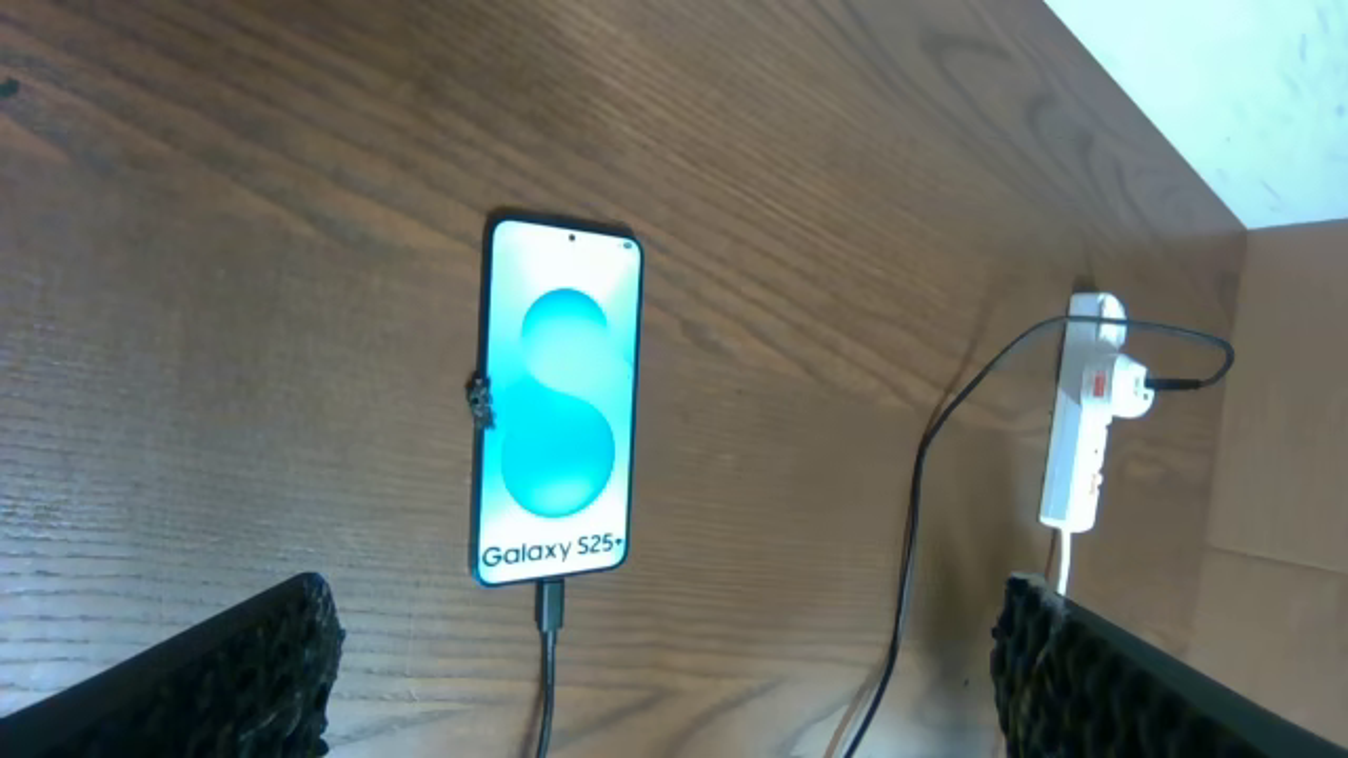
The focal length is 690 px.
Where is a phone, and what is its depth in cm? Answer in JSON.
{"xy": [559, 318], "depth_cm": 30.0}
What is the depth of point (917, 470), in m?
0.48
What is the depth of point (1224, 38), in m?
0.56
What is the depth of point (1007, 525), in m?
0.56
